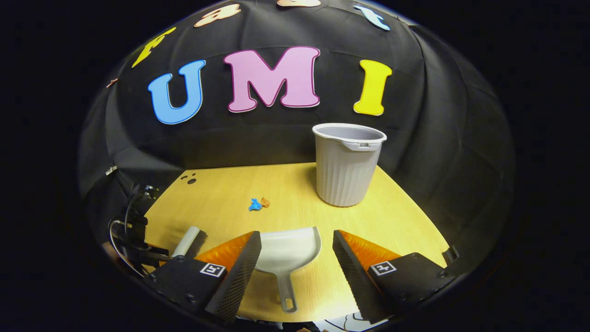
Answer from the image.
the grey garbage bin located at (346, 163) distance to camera:
36.5 cm.
depth at the dustpan located at (287, 251):
31.2 cm.
closer: the spot at pixel (343, 252) or the spot at pixel (198, 99):
The spot at pixel (343, 252).
